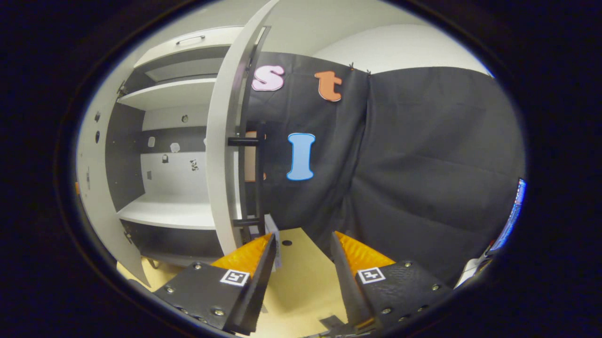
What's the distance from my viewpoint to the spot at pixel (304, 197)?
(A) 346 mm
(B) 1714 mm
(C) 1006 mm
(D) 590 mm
(C) 1006 mm
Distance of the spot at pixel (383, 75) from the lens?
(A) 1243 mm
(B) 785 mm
(B) 785 mm
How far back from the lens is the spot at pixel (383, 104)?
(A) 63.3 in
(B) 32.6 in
(B) 32.6 in
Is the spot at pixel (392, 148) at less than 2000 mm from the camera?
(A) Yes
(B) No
(A) Yes
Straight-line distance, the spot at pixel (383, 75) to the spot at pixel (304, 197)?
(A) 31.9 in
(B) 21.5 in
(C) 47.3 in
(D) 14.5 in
(C) 47.3 in
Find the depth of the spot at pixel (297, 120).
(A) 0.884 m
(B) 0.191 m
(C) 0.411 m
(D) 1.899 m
(A) 0.884 m
